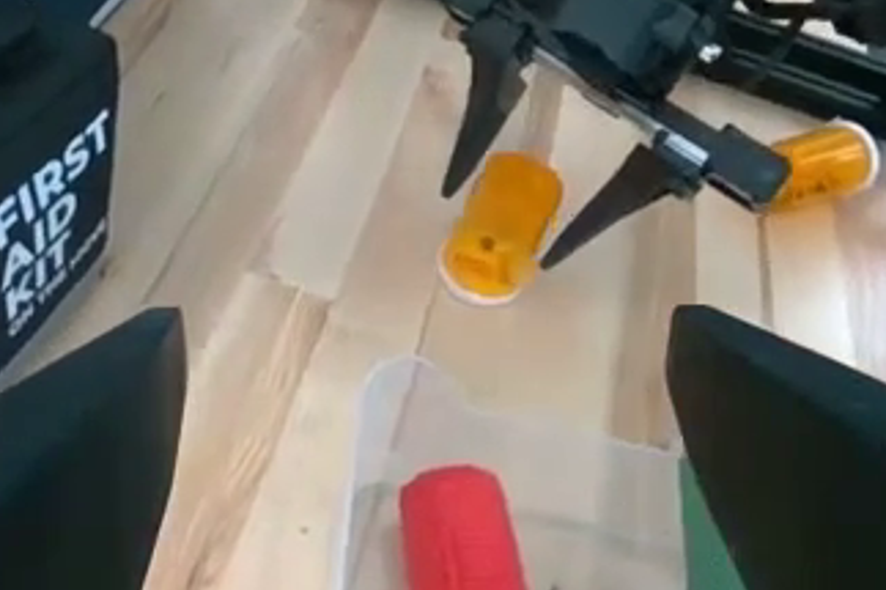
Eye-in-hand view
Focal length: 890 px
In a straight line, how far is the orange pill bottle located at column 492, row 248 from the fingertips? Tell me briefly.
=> roughly 32.2 cm
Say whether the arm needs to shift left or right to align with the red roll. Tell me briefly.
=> Right, I think.
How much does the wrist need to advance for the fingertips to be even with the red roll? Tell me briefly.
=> Approximately 15.5 cm.
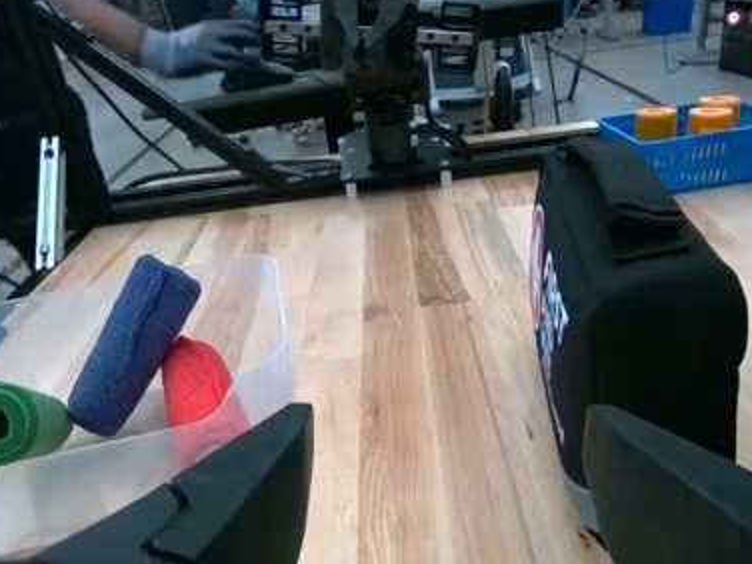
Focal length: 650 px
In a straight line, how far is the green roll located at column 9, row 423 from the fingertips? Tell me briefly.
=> roughly 26.5 cm
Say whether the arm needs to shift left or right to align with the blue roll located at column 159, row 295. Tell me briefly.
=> Left, I think.
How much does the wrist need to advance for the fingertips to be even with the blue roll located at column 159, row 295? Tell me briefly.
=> Approximately 25.9 cm.
